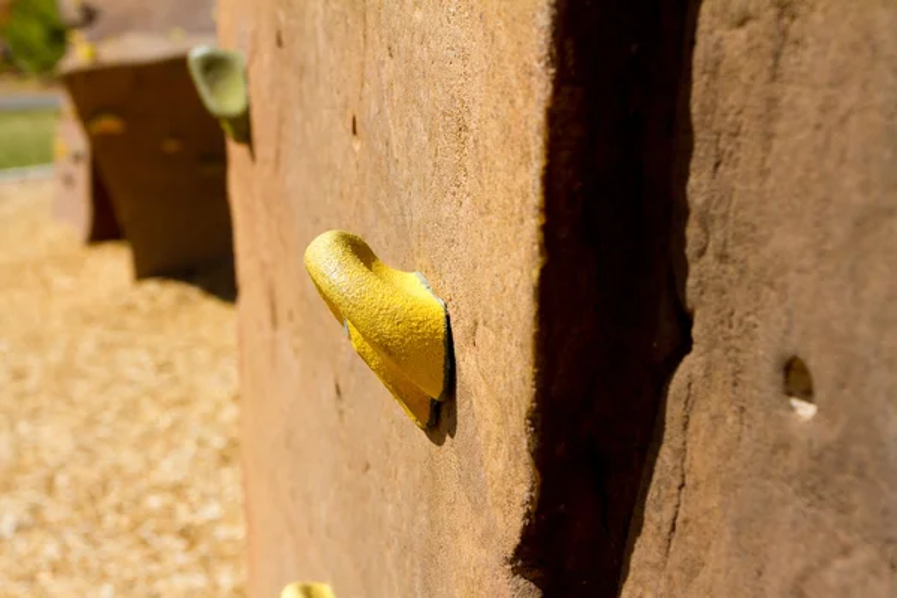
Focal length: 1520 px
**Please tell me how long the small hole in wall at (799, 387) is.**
2.7 centimeters

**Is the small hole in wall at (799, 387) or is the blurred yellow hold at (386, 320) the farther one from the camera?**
the blurred yellow hold

